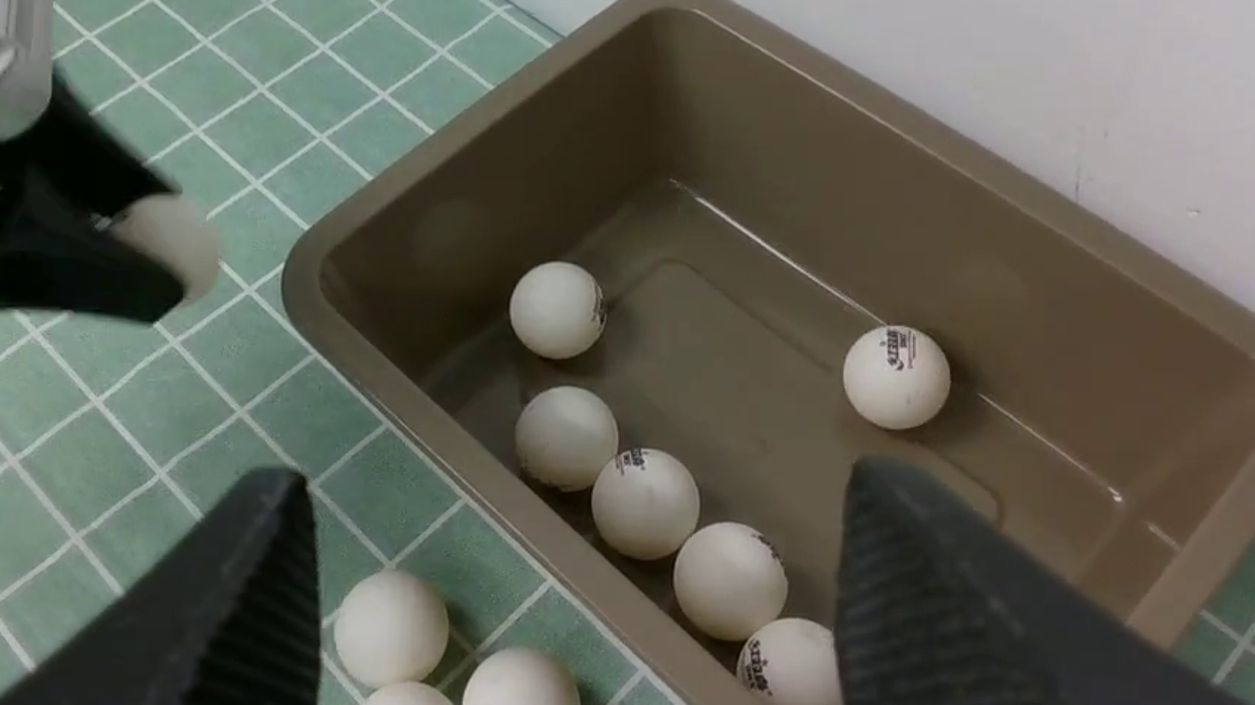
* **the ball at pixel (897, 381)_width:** 4.1 centimeters
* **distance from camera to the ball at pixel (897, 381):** 53.1 centimeters
